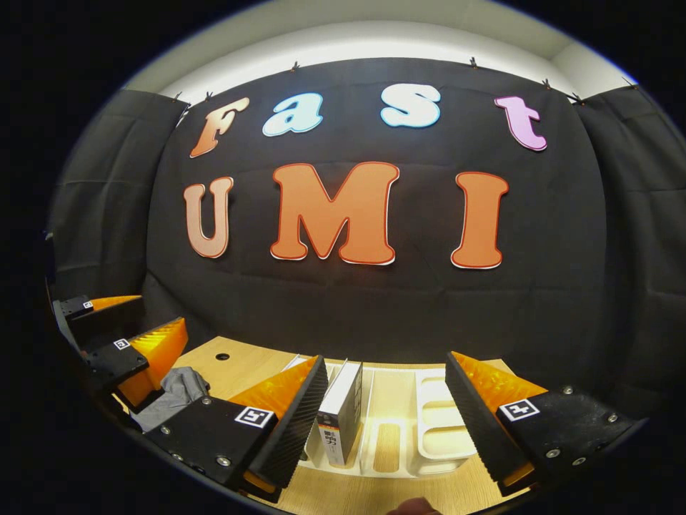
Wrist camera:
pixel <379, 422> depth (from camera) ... 38 cm.
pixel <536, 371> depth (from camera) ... 53 cm.
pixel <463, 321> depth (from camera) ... 59 cm.
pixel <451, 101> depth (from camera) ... 50 cm.
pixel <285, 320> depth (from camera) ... 74 cm.
